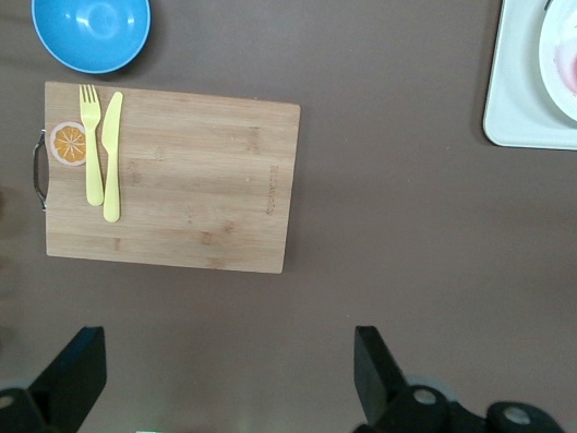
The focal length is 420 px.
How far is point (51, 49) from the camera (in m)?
0.49
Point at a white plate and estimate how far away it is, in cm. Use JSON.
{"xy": [573, 24], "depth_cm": 55.6}
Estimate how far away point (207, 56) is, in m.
0.55
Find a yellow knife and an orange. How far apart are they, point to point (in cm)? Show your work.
Yellow knife: pixel (112, 119), depth ≈ 54.5 cm
Orange: pixel (69, 143), depth ≈ 54.9 cm
Difference in the image plane ≈ 6.6 cm
Depth difference = 54.9 − 54.5 = 0.4 cm
Distance = √(difference in the image plane² + depth difference²) = √(6.6² + 0.4²) = 6.6 cm
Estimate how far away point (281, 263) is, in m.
0.60
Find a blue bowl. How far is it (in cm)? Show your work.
Position in the image: (91, 7)
Edges: (32, 11), (149, 11)
Size in the image = 149 − 32 = 117 px
Actual size ≈ 13.5 cm
Distance = focal length × actual size ÷ size in the image = 420 × 13.5 ÷ 117 = 48.5 cm
